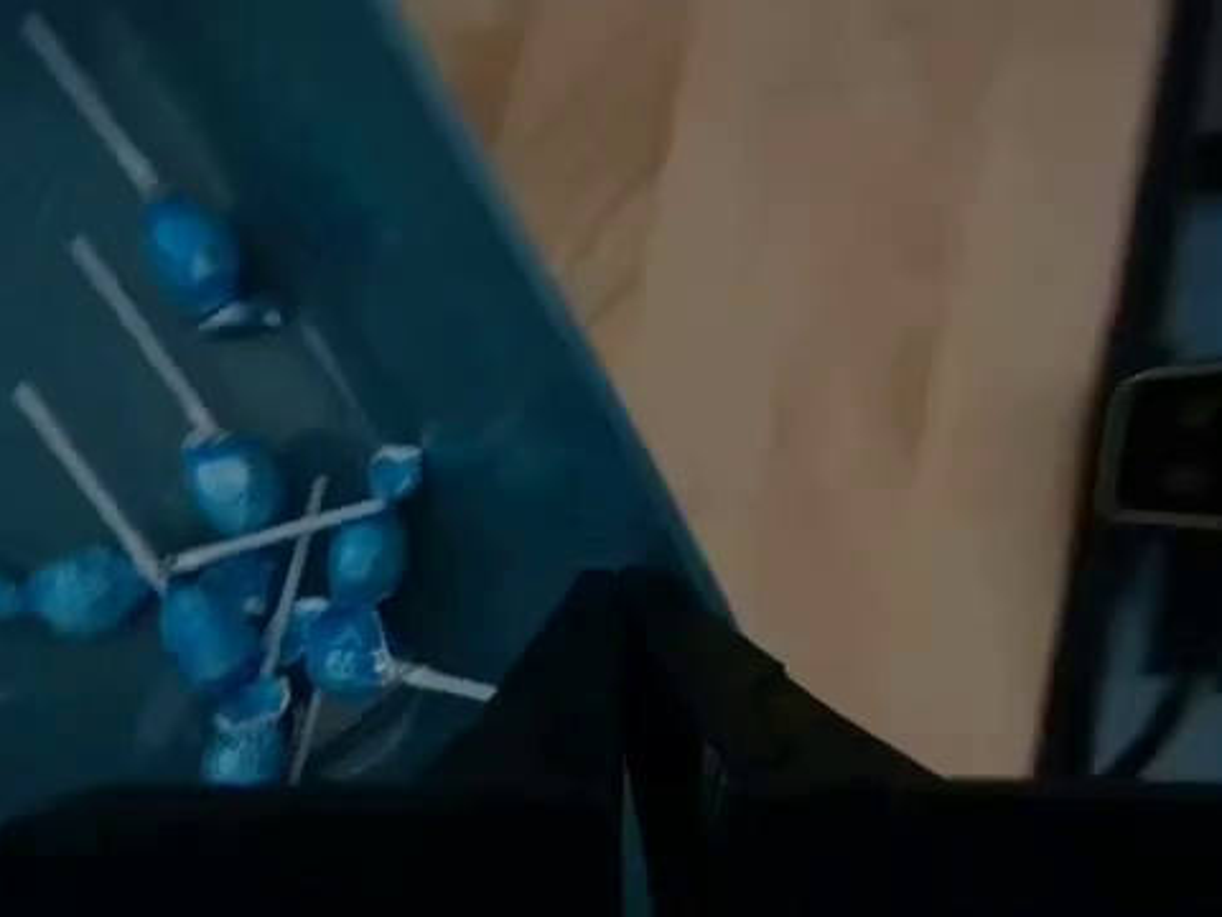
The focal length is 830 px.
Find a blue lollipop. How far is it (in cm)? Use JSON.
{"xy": [232, 475], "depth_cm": 18.2}
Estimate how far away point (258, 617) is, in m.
0.187
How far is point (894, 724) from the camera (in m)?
0.236
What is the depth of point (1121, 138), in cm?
25.6
